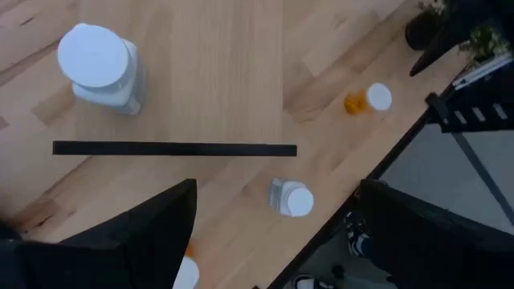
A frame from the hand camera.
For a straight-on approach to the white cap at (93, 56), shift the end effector 4.4 in left and 2.1 in up.
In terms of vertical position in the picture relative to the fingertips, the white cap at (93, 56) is further up.
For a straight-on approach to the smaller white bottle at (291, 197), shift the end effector 1.3 in right and 5.1 in down.
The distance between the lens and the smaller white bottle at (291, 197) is 13.9 in.
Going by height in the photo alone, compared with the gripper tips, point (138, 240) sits lower.
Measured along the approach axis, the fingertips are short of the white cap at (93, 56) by 2.8 in.
